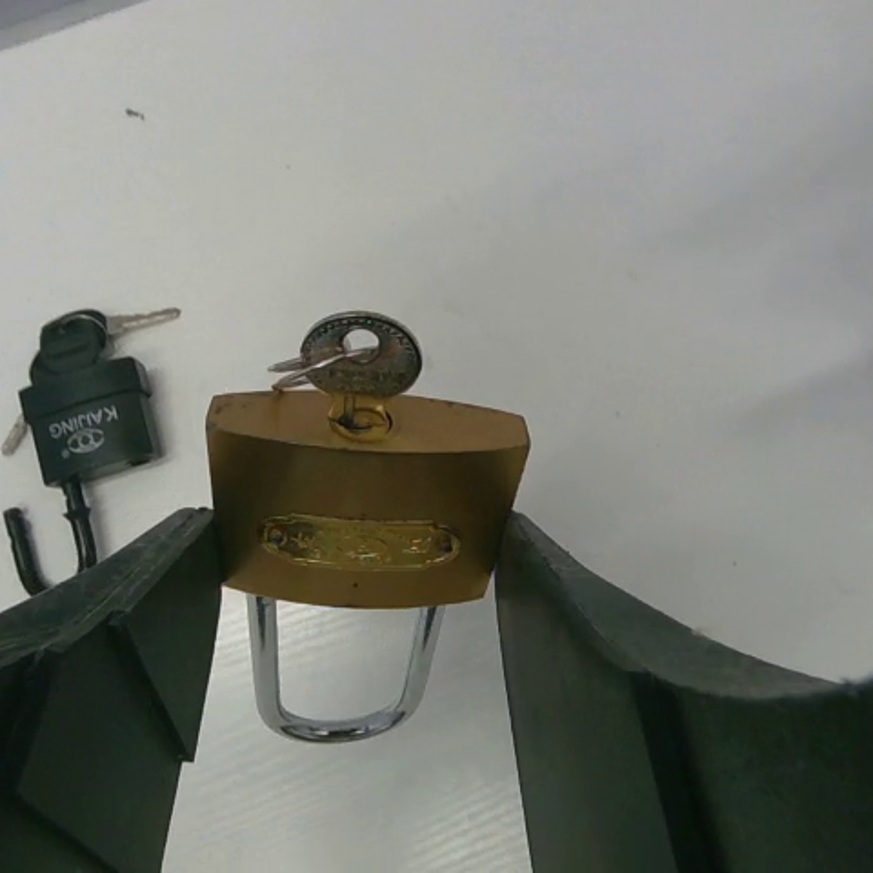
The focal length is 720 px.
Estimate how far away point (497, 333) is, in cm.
34.6
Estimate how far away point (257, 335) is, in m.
0.354
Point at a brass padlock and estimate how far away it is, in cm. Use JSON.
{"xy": [366, 499], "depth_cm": 12.4}
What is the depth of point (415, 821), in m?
0.301
